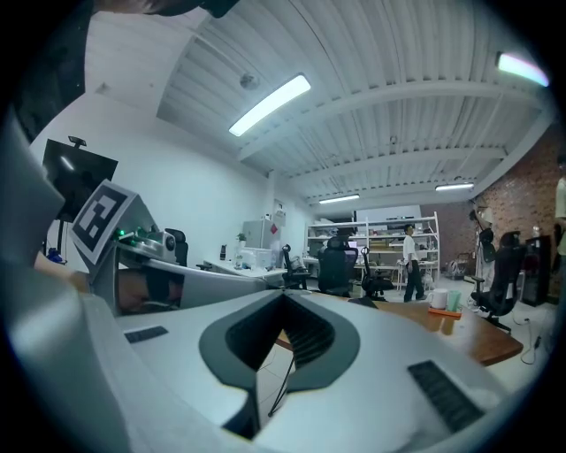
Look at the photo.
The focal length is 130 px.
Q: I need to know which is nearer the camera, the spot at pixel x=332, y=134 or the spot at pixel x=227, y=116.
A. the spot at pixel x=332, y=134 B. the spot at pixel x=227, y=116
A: B. the spot at pixel x=227, y=116
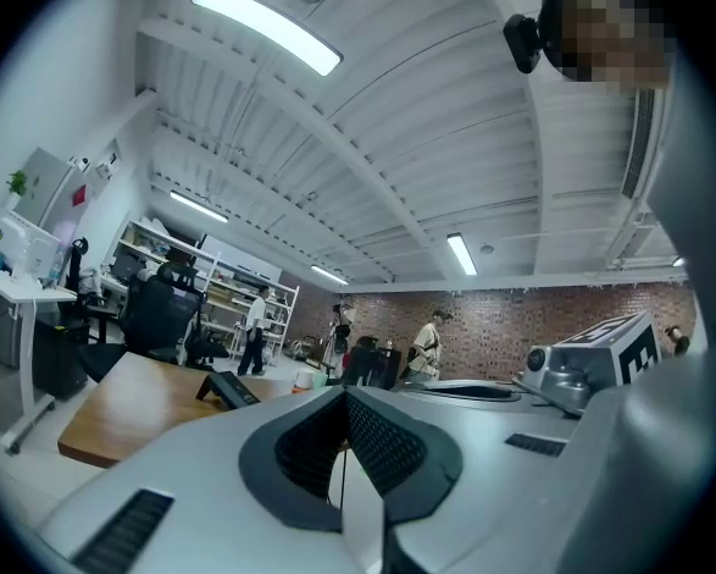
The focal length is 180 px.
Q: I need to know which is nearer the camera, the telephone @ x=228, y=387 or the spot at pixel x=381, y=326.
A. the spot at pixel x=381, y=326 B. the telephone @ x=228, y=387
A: B. the telephone @ x=228, y=387
